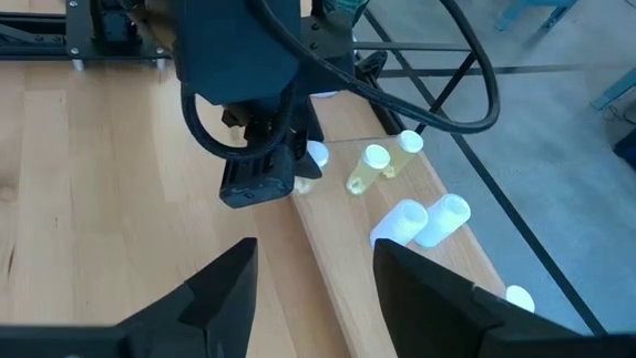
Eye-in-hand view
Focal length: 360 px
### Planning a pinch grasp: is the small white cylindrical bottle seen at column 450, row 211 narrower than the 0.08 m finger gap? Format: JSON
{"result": true}

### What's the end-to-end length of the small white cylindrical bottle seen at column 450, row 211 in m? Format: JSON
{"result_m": 0.066}

